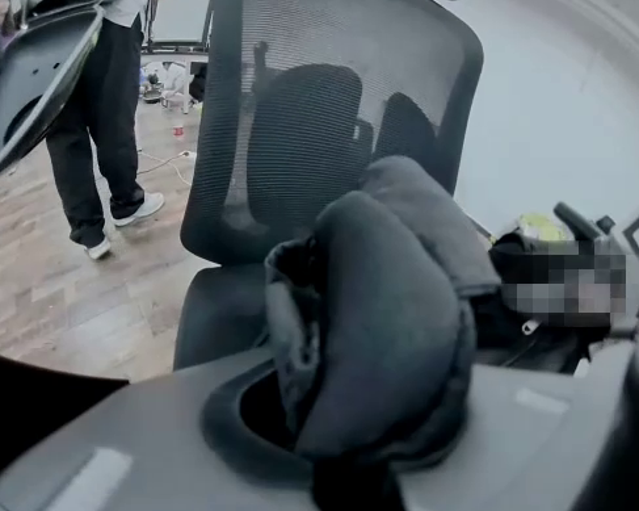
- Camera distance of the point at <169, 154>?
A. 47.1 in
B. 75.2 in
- A.
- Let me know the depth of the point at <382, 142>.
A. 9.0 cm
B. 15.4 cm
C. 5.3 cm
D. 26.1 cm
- D.
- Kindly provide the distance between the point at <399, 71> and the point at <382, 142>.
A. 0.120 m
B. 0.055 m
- A.
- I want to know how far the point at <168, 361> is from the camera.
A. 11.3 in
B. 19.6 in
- B.
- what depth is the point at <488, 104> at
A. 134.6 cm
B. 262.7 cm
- A.
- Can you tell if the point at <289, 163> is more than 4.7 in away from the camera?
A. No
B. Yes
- B.
